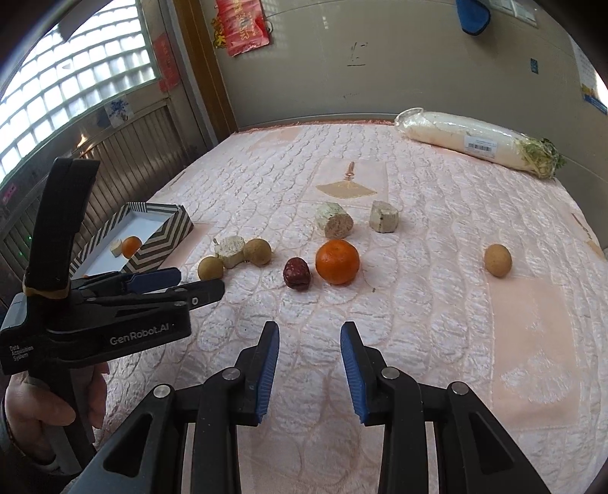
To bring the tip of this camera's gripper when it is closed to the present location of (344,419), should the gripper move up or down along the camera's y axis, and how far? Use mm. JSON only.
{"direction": "down", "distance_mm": 51}

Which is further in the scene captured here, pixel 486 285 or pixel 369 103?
pixel 369 103

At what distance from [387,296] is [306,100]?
27.90 inches

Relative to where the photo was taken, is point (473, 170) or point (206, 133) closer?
point (473, 170)

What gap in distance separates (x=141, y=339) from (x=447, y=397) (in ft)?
0.444

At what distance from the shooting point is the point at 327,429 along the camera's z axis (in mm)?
114

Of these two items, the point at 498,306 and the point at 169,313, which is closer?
the point at 169,313

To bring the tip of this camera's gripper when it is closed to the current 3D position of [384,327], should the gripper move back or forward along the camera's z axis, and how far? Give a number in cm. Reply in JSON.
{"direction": "forward", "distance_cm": 2.1}

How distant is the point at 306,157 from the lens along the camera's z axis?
1.188 feet

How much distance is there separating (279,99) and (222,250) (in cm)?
68.4

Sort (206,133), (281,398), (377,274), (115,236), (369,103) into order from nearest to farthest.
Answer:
1. (281,398)
2. (377,274)
3. (115,236)
4. (369,103)
5. (206,133)

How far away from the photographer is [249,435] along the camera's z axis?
11.6cm

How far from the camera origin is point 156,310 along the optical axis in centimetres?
10.0

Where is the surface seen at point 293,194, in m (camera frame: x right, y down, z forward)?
(-0.015, -0.095, 0.286)

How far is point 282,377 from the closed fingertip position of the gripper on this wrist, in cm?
3.9

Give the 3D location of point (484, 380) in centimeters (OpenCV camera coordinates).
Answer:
(11.6, 7.2, 10.5)

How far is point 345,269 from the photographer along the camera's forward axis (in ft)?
0.552

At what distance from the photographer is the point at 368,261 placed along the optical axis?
0.631ft

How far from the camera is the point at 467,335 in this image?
0.426ft

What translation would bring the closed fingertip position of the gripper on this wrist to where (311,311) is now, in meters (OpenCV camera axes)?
(0.004, -0.006, 0.042)

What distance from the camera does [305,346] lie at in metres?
0.153

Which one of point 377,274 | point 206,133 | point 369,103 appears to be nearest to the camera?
point 377,274

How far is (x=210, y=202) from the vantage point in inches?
12.50

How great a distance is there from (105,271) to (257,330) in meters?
0.302

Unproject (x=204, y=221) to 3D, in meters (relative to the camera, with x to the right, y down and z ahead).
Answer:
(-0.134, -0.064, 0.285)

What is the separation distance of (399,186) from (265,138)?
1.251 feet

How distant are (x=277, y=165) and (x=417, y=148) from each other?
245 mm
